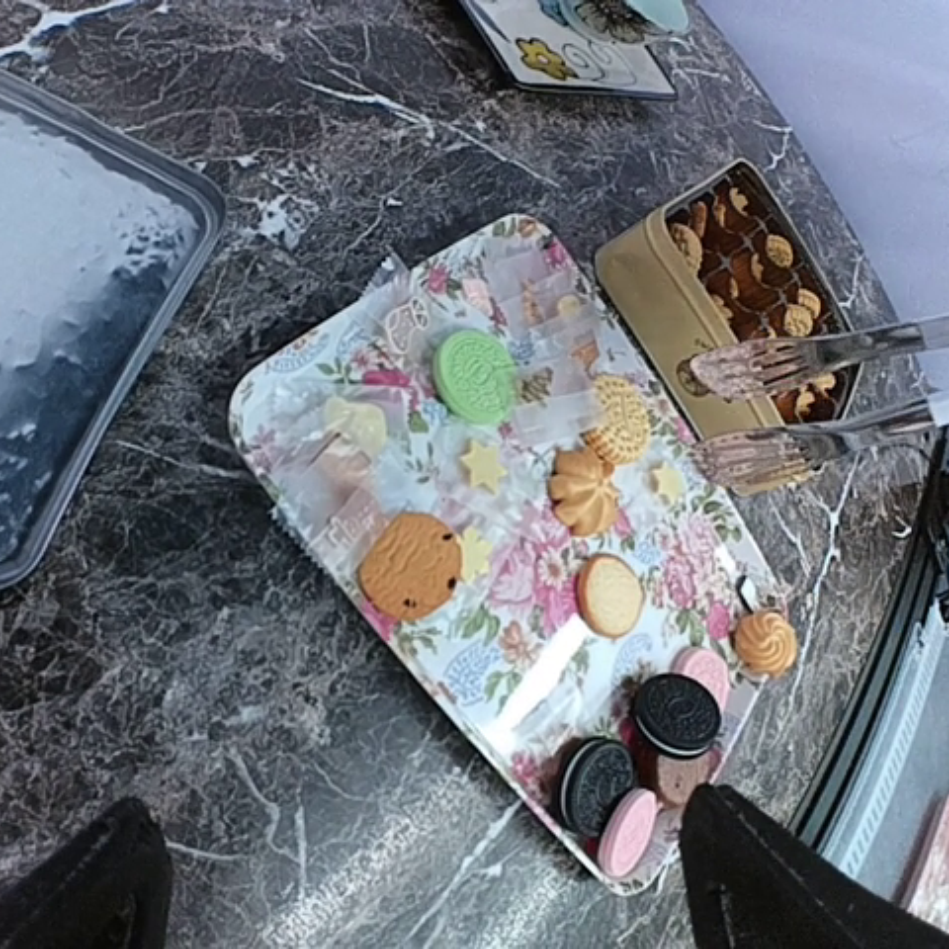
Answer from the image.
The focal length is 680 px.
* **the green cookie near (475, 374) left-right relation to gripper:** Right.
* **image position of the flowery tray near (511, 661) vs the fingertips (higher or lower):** Higher.
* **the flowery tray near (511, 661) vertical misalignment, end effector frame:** Down by 9.9 cm.
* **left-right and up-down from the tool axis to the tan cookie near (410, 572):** Left by 0.4 cm, then down by 5.3 cm.
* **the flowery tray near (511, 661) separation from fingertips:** 19.5 cm.
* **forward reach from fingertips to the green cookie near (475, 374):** 22.8 cm.
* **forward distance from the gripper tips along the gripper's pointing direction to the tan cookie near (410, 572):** 16.1 cm.
